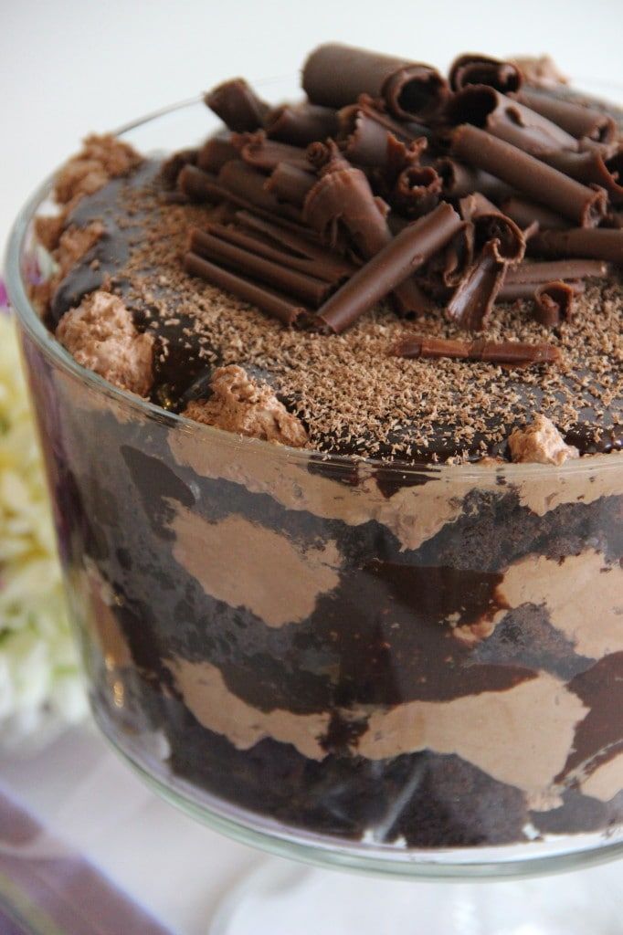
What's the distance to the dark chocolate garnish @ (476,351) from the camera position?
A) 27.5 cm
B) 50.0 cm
B) 50.0 cm
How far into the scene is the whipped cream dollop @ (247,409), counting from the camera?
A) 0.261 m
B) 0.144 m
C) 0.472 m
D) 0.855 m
C) 0.472 m
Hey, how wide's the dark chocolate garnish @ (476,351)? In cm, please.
0.6 cm
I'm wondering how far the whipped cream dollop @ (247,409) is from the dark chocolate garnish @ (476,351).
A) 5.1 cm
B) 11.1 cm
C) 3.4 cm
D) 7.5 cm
D) 7.5 cm
